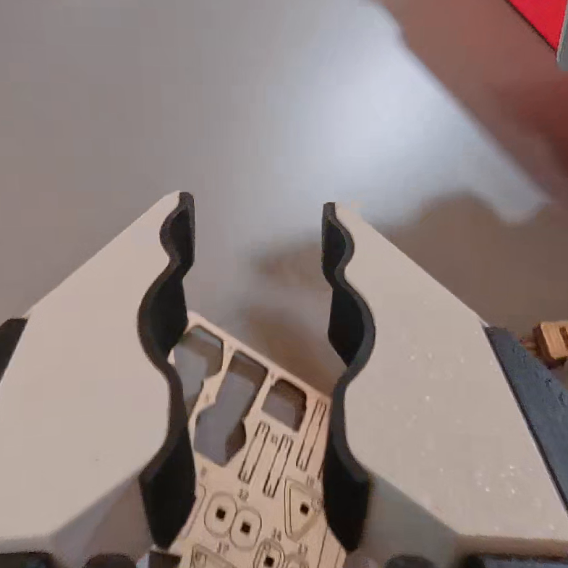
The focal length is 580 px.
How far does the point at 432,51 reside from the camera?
365mm

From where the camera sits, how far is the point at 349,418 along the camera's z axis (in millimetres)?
79

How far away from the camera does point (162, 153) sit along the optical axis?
24.7 cm

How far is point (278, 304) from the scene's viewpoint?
0.790 ft

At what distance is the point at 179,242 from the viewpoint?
0.410ft

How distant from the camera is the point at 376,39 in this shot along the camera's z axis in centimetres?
34.6

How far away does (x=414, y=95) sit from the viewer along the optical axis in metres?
0.339

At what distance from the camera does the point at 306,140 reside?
287 mm

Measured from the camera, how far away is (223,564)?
0.183 m
